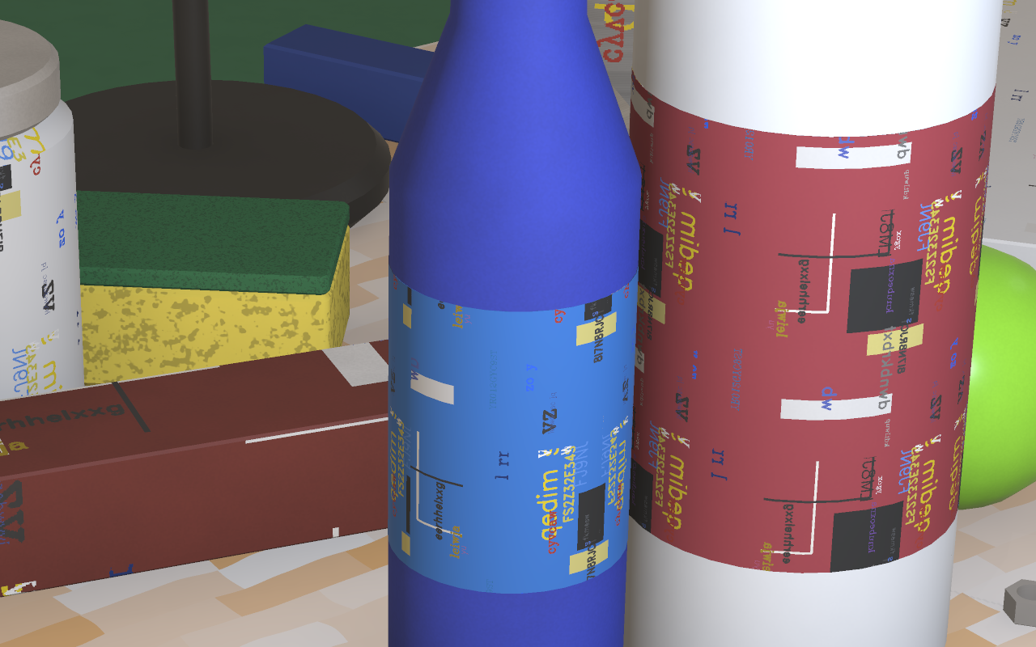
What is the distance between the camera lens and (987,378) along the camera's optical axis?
0.85m

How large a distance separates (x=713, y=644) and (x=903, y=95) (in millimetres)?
152

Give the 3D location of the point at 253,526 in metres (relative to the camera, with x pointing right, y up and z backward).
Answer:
(-0.072, -0.055, -0.861)

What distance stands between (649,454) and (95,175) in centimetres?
33.3

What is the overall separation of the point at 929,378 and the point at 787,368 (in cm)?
3.8

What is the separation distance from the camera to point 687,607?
2.605 feet

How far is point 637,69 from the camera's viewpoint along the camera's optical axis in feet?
2.50

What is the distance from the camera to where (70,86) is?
3408 millimetres

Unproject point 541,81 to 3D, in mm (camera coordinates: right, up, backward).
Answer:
(5, 55, -724)

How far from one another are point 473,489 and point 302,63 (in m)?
0.42

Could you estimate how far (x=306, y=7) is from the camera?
11.990 ft

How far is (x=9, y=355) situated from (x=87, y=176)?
0.639 ft

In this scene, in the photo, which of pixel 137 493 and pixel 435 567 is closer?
pixel 435 567

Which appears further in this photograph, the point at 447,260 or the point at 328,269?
the point at 328,269

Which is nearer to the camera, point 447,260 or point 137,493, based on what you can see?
point 447,260

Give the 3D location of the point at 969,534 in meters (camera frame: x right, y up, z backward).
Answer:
(0.125, -0.059, -0.883)

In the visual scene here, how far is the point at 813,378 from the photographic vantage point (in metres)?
0.76

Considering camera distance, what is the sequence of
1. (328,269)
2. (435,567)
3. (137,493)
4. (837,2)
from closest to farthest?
(837,2) < (435,567) < (137,493) < (328,269)

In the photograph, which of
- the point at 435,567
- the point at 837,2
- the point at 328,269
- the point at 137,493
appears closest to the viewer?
the point at 837,2

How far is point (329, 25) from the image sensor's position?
3.60 metres

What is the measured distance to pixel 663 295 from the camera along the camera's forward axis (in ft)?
2.52

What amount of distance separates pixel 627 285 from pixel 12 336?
0.673 ft

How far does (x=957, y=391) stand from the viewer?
0.78 m
